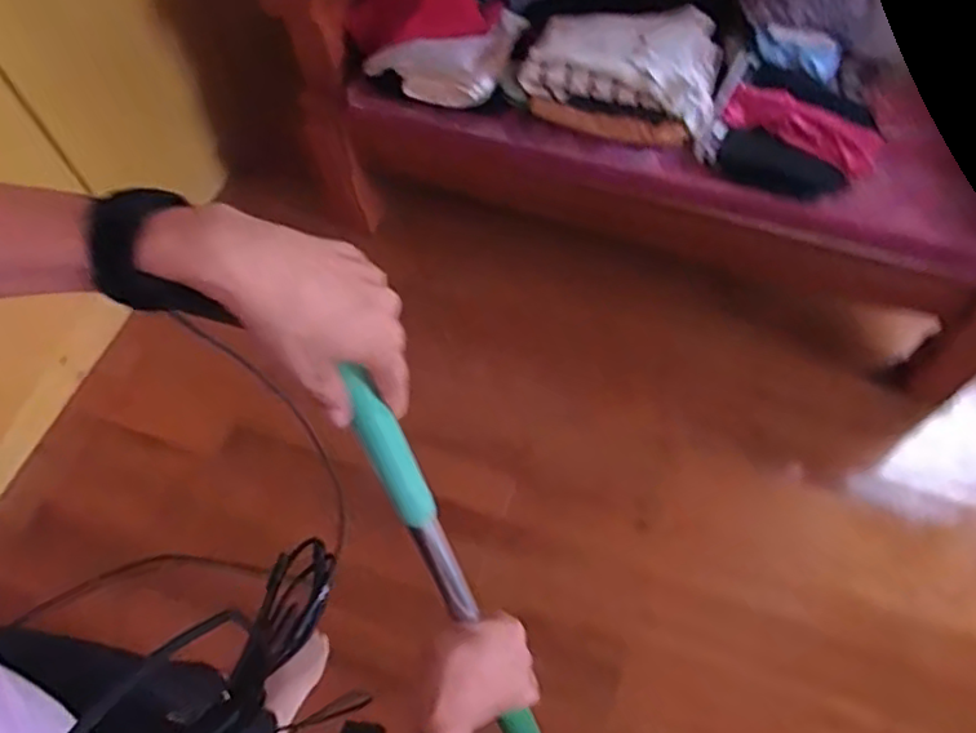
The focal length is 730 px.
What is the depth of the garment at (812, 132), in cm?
131.7
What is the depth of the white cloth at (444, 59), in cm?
133.5
